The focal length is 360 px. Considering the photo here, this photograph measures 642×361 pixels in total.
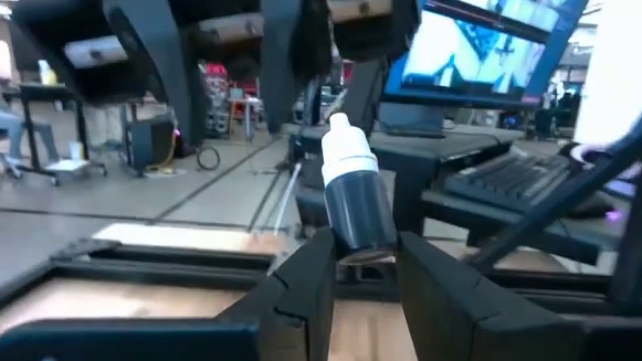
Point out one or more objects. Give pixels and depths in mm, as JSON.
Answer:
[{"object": "white cap", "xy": [346, 144], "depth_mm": 108}]

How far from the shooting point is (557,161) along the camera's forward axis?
869 millimetres

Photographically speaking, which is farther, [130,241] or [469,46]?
[469,46]

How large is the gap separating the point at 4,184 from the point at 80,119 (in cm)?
91.4

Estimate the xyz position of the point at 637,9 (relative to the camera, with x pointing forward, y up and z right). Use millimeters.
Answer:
(3061, 1524, 2811)

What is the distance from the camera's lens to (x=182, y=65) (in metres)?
0.154

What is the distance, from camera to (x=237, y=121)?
5.635m

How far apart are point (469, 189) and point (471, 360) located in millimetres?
624

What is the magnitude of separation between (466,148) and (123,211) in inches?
117.07

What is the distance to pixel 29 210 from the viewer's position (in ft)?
9.576

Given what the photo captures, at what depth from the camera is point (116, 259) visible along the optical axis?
19.29 inches

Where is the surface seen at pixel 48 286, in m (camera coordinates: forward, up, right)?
(0.450, -0.132, -0.338)

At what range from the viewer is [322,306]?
7.4 centimetres

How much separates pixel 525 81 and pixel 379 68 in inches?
26.88

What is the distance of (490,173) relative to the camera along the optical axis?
695mm

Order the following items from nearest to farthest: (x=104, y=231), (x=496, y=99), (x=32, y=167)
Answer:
(x=104, y=231)
(x=496, y=99)
(x=32, y=167)

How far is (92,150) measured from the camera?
13.637 feet

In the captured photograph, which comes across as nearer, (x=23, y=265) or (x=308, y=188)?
(x=308, y=188)
